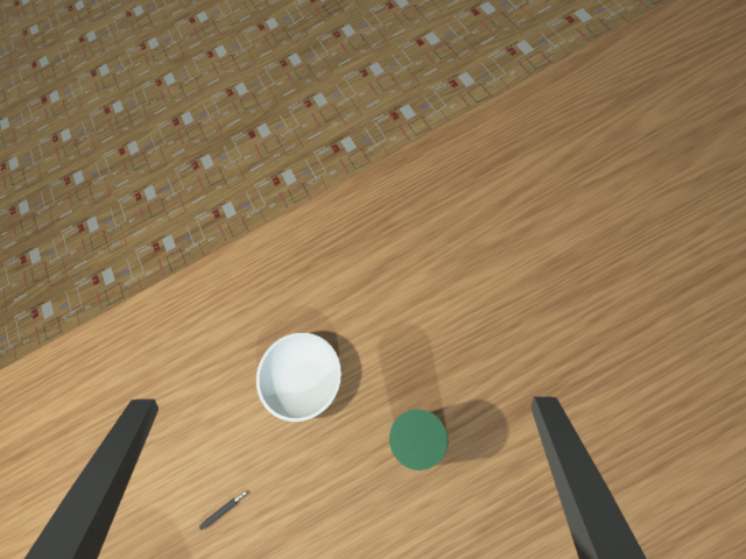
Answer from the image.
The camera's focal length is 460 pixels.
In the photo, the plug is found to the left of the gripper.
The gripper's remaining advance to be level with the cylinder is 14.6 cm.
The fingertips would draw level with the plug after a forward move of 14.4 cm.
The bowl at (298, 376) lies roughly 37.0 cm from the fingertips.
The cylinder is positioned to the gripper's right.
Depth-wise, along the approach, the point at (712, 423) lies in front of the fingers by 16.9 cm.
